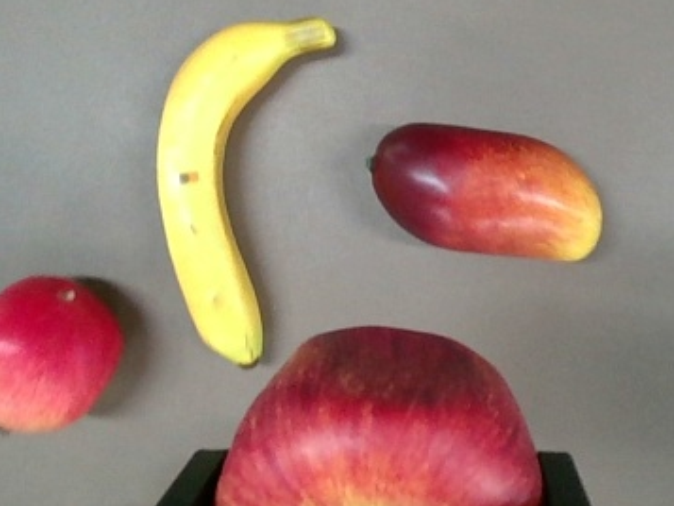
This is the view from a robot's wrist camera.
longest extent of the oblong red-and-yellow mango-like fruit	4.6 in
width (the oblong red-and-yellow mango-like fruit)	2.4 in
